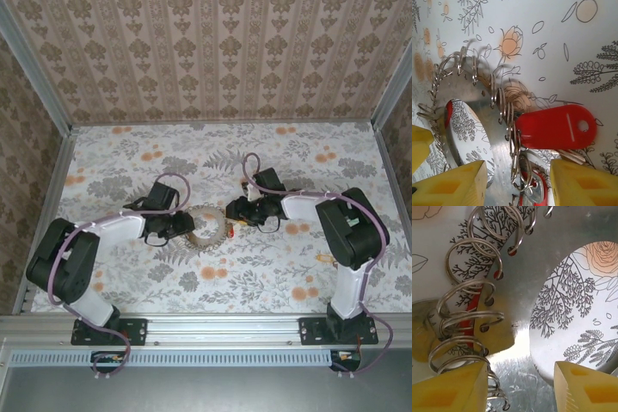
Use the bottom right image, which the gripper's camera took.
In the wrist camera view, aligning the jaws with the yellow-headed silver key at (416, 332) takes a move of 43 millimeters to the left and 16 millimeters up.
